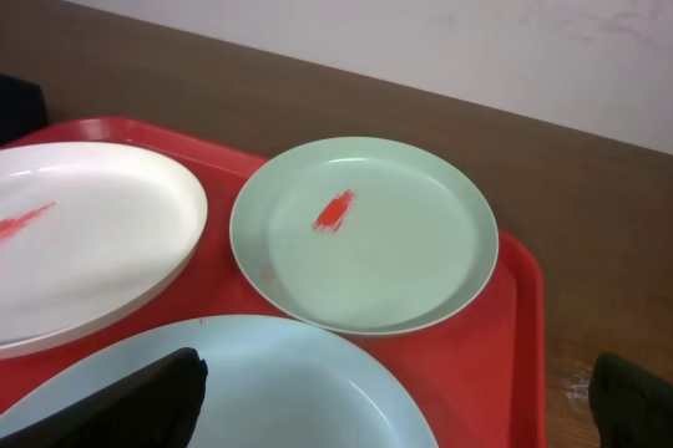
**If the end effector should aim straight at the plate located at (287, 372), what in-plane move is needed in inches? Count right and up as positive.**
[-2.3, -3.6]

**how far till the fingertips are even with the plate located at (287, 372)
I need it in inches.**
3.6

